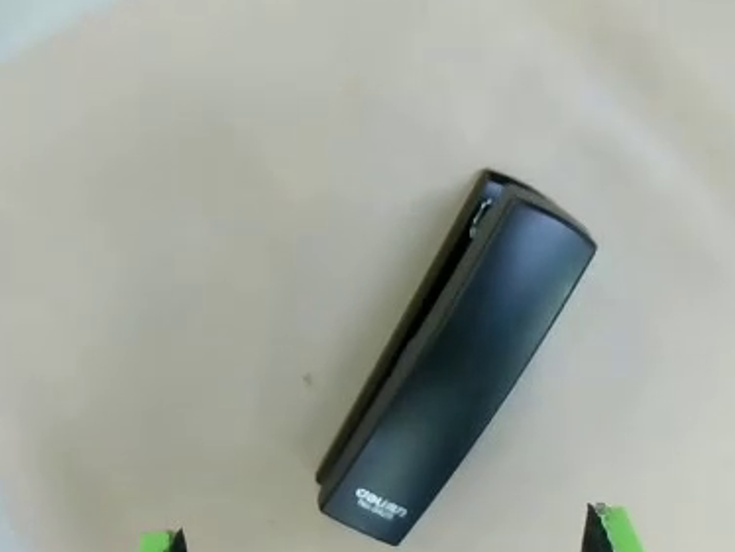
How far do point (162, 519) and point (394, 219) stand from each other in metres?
0.137

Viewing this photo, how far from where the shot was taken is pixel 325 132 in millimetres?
231

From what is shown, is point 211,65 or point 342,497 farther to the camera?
point 211,65

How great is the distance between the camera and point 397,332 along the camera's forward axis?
0.770 ft

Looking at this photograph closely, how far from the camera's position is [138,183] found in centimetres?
23.1

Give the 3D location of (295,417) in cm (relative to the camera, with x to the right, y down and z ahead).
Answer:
(-2.4, 4.8, 24.0)

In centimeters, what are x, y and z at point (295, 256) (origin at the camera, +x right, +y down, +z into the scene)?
(-2.4, -0.7, 23.5)

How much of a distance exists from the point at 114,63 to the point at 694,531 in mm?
277

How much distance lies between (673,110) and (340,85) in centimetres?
11.7

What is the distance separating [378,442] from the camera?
199mm

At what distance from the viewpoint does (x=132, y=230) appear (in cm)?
23.3

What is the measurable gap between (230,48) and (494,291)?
0.120m

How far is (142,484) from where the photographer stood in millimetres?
241

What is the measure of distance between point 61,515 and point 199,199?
131 mm

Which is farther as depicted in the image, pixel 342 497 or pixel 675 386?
pixel 675 386

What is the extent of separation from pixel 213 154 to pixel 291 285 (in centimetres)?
5.1

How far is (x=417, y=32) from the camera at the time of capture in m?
0.229

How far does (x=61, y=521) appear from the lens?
0.795 feet

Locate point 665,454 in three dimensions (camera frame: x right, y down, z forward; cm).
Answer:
(11.2, 6.5, 24.4)

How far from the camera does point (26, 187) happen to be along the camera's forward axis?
9.06 inches

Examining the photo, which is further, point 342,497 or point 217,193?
point 217,193
